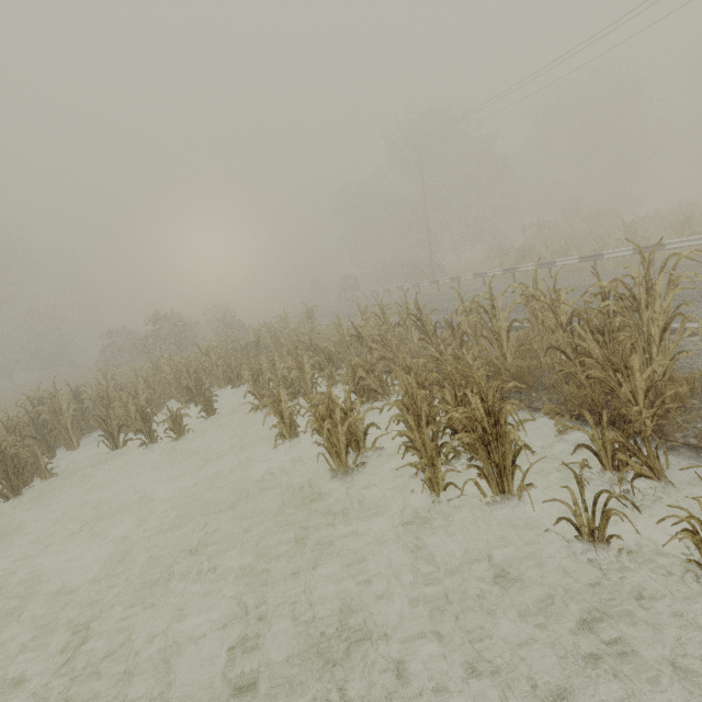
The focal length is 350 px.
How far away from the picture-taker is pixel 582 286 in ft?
38.9

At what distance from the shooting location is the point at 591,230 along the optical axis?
22.9 m

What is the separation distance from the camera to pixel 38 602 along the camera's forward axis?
523 centimetres

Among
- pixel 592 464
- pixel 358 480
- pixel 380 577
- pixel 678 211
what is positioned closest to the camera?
pixel 380 577

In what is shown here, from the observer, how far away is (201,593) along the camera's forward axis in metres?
4.58

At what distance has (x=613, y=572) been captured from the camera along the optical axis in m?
3.48

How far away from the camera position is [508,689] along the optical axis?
2799 millimetres

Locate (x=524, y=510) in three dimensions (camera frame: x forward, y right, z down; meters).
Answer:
(4.53, 2.24, 2.06)

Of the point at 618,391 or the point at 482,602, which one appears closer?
the point at 482,602

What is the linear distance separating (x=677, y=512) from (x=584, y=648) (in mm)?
1989

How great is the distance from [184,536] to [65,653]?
73.0 inches

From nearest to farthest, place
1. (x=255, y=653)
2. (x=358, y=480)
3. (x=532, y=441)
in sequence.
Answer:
(x=255, y=653), (x=532, y=441), (x=358, y=480)

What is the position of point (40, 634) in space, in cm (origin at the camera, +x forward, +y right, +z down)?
(462, -410, 374)

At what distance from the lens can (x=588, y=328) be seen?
14.6 feet

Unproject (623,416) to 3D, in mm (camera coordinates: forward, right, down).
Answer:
(4781, 3713, 889)

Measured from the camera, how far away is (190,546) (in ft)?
18.3

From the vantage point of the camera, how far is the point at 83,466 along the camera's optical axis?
31.7 feet

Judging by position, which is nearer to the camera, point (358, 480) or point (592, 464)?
point (592, 464)

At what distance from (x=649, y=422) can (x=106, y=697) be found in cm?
681

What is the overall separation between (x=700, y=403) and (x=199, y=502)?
8091 mm

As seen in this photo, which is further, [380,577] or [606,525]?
[380,577]

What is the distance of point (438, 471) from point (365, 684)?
214 cm

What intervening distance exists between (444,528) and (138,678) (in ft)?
12.3
